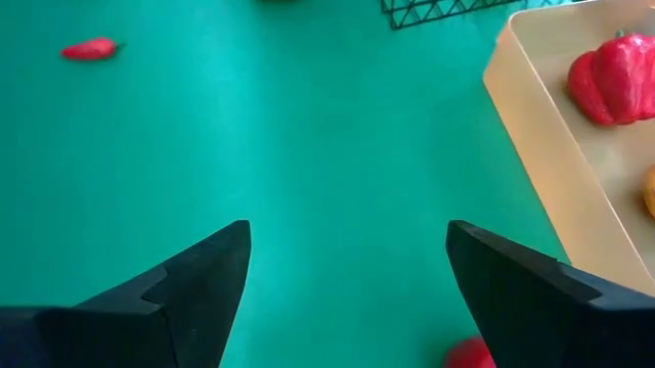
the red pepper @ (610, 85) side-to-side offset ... Right: 23.9 centimetres.
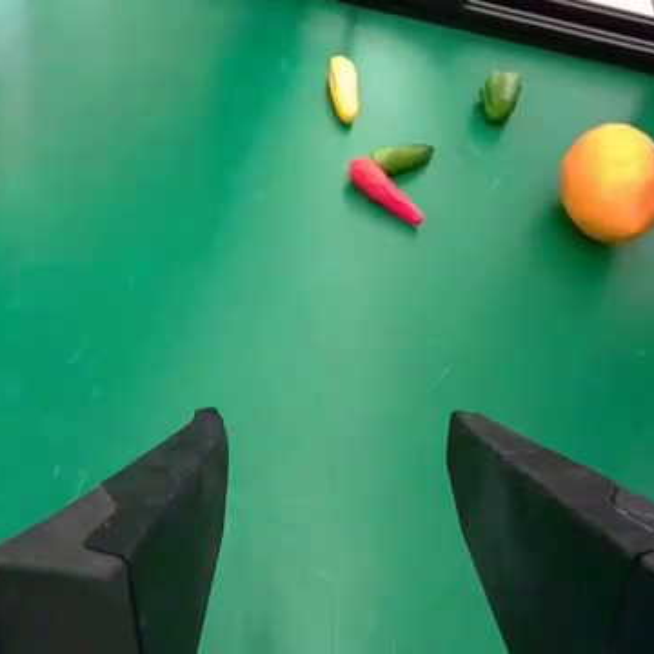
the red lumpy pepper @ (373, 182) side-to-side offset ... Right: 3.9 centimetres.
